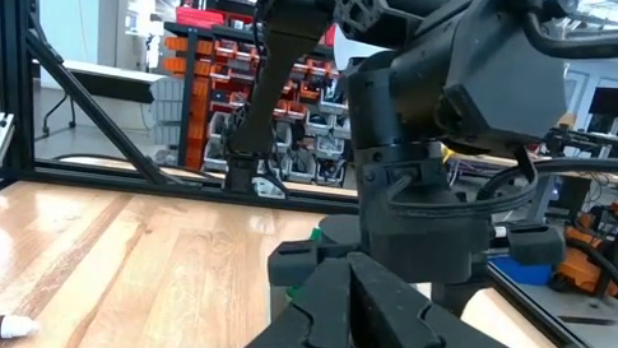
Check whether the distance from the camera to the spot at (375,227) is below 20 cm. -> No
Check whether the distance from the camera to the spot at (66,115) is below 230 cm. -> No
Check whether the distance from the camera to the spot at (581,344) is below 70 cm. -> Yes
